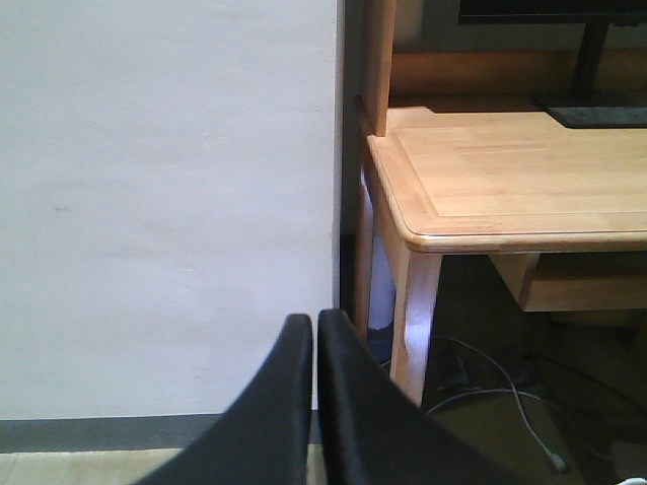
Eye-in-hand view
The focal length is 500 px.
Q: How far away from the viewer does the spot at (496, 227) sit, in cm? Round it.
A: 55 centimeters
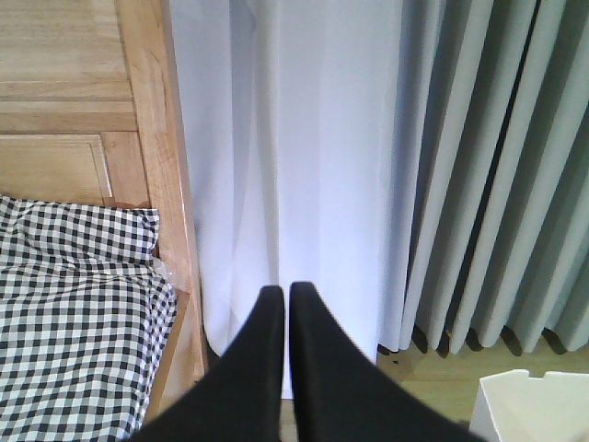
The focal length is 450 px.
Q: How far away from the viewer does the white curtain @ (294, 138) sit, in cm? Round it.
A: 86 centimeters
